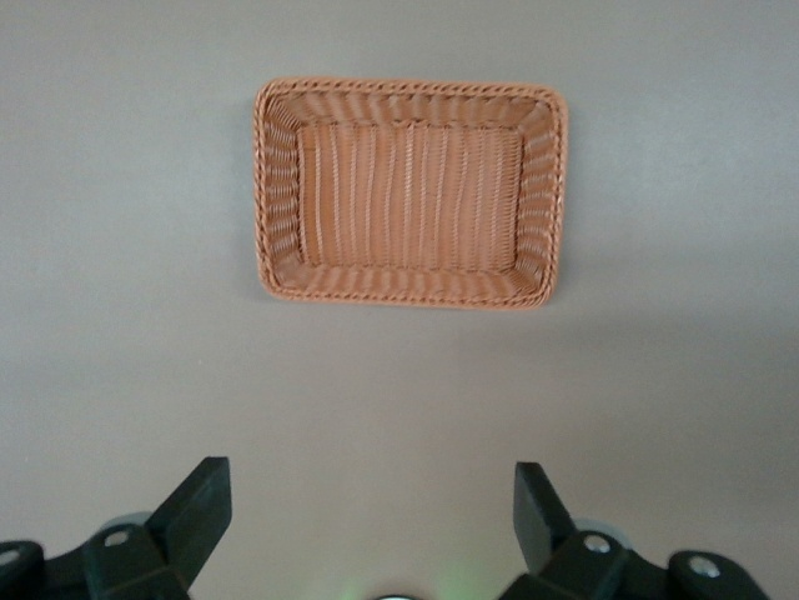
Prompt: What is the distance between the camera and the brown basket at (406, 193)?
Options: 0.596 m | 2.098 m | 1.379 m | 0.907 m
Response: 0.596 m

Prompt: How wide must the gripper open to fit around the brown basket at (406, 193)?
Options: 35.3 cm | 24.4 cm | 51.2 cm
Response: 24.4 cm

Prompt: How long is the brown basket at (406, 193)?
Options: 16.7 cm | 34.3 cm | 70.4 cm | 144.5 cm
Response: 34.3 cm

